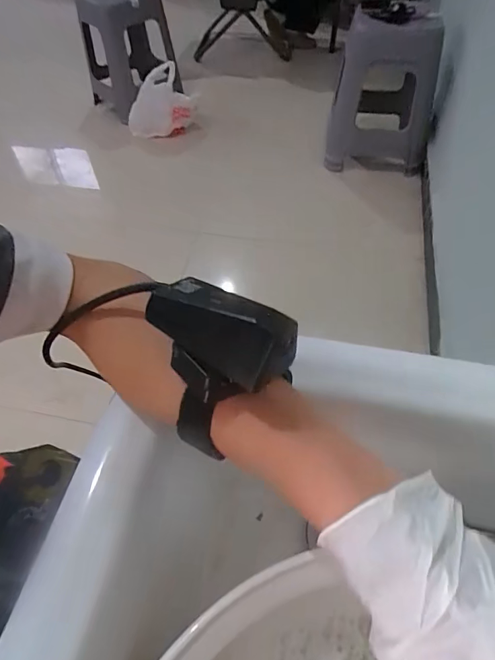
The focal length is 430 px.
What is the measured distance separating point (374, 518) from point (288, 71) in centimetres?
222.1

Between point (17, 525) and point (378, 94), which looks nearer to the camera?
point (17, 525)

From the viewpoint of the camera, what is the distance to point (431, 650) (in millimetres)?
150

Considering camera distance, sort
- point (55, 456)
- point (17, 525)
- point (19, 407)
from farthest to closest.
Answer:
point (19, 407) → point (55, 456) → point (17, 525)

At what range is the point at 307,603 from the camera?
30.1 centimetres

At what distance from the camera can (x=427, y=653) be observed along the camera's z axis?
15.1 centimetres

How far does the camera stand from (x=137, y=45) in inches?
67.27

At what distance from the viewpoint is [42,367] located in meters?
1.111

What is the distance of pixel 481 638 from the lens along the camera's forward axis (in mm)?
148

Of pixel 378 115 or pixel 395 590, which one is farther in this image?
pixel 378 115

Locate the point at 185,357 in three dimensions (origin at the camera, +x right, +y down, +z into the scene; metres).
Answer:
(-0.029, 0.013, 0.201)

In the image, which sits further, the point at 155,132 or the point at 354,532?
the point at 155,132

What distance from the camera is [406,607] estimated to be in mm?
156

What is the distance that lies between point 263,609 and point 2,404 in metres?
1.072

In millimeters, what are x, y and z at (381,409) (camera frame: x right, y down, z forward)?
(89, 53, 283)

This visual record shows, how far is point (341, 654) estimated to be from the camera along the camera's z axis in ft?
0.951

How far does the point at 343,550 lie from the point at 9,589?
13.02 inches

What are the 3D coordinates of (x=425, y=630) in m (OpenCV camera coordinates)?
(0.063, 0.107, 0.151)

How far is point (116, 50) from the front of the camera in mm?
1563

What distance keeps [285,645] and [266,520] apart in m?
0.110

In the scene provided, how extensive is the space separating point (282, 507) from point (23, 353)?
927 mm

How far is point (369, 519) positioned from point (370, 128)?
6.366 feet

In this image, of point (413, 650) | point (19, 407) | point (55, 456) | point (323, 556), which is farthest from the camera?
point (19, 407)
